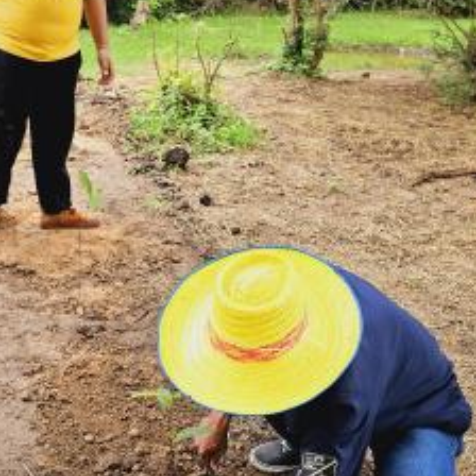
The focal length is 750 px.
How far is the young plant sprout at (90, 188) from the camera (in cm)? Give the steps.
Endpoints: (83, 170), (98, 211)
Actual span: about 26.5 cm
Apparent span = sqrt((98 - 83)^2 + (211 - 170)^2) = 44 px
Distance = focal length * actual span / apparent span = 750 * 26.5 / 44 = 451.7 cm
